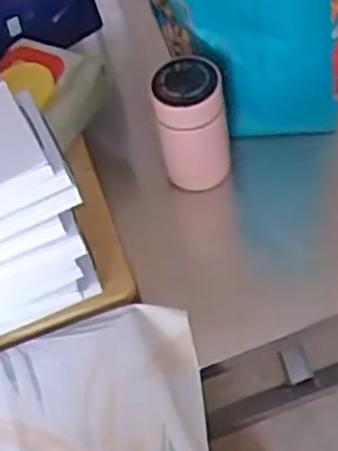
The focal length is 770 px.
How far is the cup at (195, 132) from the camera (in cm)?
72.3
